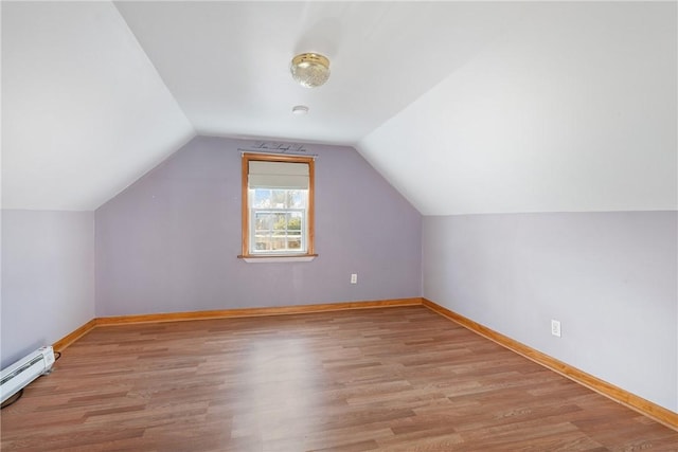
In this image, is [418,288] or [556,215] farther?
[418,288]

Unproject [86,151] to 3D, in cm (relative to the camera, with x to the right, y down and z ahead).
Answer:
(-183, -54, 233)

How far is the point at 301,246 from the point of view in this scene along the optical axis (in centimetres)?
418

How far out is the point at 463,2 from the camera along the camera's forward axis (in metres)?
1.47

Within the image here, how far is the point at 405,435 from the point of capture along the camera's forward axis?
174 cm

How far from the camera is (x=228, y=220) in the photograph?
3850 millimetres

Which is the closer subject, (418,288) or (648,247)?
(648,247)

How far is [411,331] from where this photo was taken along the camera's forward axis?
133 inches

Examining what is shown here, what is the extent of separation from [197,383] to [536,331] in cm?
272

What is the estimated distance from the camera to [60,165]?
2.26 metres

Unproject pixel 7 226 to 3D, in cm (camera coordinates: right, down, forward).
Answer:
(-233, 0, 226)

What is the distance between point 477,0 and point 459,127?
112cm

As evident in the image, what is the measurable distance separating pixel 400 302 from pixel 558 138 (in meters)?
2.94

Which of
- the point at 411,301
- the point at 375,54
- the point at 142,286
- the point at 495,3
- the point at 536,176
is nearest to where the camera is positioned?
the point at 495,3

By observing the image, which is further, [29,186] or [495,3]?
[29,186]

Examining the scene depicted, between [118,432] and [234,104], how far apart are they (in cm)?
239

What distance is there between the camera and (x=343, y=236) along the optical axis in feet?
13.8

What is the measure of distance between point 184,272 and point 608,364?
155 inches

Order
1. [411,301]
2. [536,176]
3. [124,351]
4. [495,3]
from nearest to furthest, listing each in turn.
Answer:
[495,3]
[536,176]
[124,351]
[411,301]

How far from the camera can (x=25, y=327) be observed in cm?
243

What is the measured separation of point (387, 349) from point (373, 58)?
2.34 meters

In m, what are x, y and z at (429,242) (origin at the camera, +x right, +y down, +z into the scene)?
(1.22, 0.23, 4.35)

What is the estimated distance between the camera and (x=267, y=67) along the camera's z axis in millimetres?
2100
